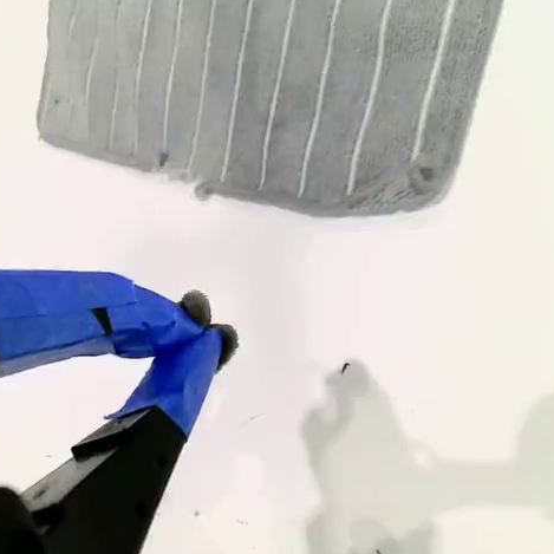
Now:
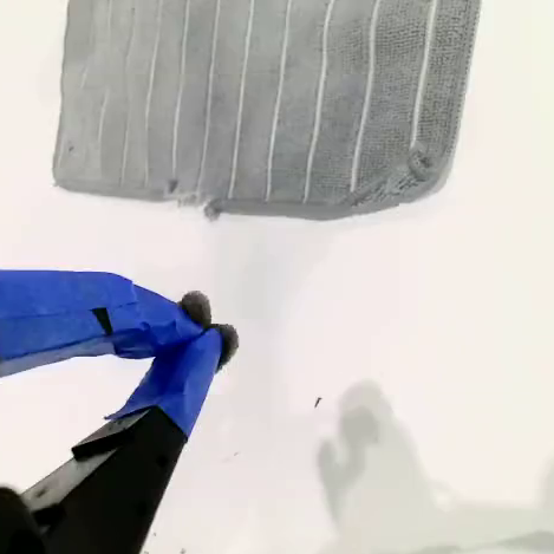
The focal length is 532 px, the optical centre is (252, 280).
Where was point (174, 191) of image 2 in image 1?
[164, 166]
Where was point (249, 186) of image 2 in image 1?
[243, 171]
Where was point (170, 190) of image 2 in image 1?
[160, 164]
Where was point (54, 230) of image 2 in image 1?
[36, 189]
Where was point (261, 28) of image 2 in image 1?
out of view
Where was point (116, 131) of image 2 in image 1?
[105, 90]
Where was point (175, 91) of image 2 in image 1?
[170, 54]
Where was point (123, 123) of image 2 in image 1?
[113, 82]
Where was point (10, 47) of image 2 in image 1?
out of view
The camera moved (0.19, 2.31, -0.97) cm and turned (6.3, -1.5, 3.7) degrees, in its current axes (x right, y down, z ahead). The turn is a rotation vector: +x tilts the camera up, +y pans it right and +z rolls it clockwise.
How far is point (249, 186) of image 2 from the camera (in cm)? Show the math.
Match in image 1: (243, 171)
Lens distortion: small
With the camera's turn undone = (243, 171) rotated by (-6.3, 1.5, -3.7) degrees = (252, 231)
Parallax in y = 231 − 186 = 45 px
Pixels from centre = 231 − 280 = -49 px
Depth = (focal length × move down − pixels from centre × move ahead) ÷ parallax = (532 × 2.31 − (-49) × (-0.97)) ÷ 45 = (1228.92 − 47.53) ÷ 45 = 1181.39 ÷ 45 = 26.3 cm
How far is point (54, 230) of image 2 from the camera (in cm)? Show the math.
Match in image 1: (36, 189)
Lens distortion: small
With the camera's turn undone = (36, 189) rotated by (-6.3, 1.5, -3.7) degrees = (51, 262)
Parallax in y = 262 − 230 = 32 px
Pixels from centre = 262 − 280 = -18 px
Depth = (focal length × move down − pixels from centre × move ahead) ÷ parallax = (532 × 2.31 − (-18) × (-0.97)) ÷ 32 = (1228.92 − 17.46) ÷ 32 = 1211.46 ÷ 32 = 37.9 cm
